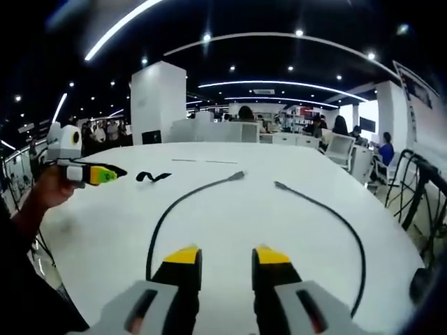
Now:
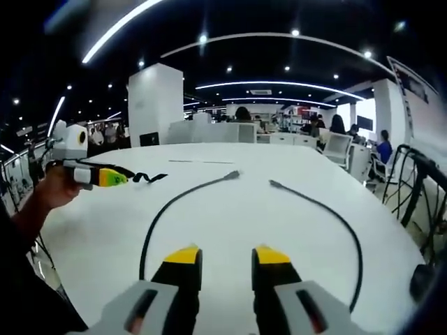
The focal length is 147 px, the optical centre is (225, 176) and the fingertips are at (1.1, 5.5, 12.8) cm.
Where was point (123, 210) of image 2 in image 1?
[125, 209]
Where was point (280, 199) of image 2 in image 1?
[284, 201]
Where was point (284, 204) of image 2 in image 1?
[287, 205]
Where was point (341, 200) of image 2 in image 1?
[343, 202]
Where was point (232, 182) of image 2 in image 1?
[237, 183]
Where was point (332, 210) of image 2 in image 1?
[336, 212]
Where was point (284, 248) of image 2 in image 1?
[284, 248]
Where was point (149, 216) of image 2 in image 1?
[154, 216]
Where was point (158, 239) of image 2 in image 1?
[163, 238]
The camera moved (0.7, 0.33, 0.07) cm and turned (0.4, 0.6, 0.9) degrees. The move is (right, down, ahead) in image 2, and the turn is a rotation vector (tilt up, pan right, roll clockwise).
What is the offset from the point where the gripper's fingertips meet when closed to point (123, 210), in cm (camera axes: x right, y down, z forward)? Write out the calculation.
In image 1: (125, 209)
Lens distortion: too large to triangulate
Depth by eye ≈ 24.0 cm
Right of the camera ≈ -20.7 cm
Down from the camera ≈ 6.9 cm
From the fingertips = (right, down, depth) - fingertips = (-20.7, 6.9, 24.0) - (1.1, 5.5, 12.8) = (-21.8, 1.4, 11.2) cm
Between the fingers? no
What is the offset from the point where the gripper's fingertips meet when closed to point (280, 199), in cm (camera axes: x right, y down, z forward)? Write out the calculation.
In image 1: (284, 201)
Lens distortion: small
Without the rotation = (284, 201) rotated by (-0.4, -0.6, -0.9) degrees = (283, 201)
Parallax in x = 283 - 280 = 3 px, too small to triangulate
Depth by eye ≈ 27.1 cm
Right of the camera ≈ 10.8 cm
Down from the camera ≈ 4.6 cm
From the fingertips = (right, down, depth) - fingertips = (10.8, 4.6, 27.1) - (1.1, 5.5, 12.8) = (9.7, -0.9, 14.3) cm
Between the fingers? no
